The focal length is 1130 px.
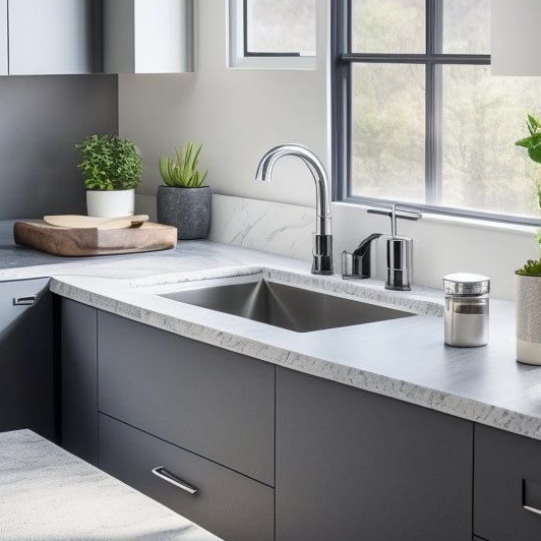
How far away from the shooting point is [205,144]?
3.83 meters

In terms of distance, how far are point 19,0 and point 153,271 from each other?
104cm

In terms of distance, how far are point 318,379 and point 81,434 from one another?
1.12 meters

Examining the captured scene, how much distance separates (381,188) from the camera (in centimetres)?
323

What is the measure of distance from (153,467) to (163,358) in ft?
0.94

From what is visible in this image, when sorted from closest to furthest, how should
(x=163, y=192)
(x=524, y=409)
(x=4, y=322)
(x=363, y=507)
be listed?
(x=524, y=409), (x=363, y=507), (x=4, y=322), (x=163, y=192)

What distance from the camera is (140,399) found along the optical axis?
284cm

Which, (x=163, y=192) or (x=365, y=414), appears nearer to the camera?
(x=365, y=414)

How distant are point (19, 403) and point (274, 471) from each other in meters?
1.10

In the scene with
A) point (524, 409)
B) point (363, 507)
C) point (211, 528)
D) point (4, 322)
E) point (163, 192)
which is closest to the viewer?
point (524, 409)

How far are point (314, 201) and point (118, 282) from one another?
26.3 inches

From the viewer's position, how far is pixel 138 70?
3.65m

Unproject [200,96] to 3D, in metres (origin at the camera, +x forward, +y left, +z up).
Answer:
(3.82, 0.24, 0.59)

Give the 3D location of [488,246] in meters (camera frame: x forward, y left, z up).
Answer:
(2.82, -0.54, 0.06)

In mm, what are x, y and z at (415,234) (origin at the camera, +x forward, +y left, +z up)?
(3034, -386, 97)

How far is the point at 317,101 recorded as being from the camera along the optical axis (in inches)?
131

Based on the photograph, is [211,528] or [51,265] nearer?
[211,528]

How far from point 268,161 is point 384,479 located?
3.64 feet

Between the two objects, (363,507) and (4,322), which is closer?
(363,507)

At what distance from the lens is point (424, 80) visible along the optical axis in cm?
303

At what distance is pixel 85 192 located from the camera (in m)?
4.12

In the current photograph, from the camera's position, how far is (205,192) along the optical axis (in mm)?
3744

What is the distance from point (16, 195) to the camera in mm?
4011
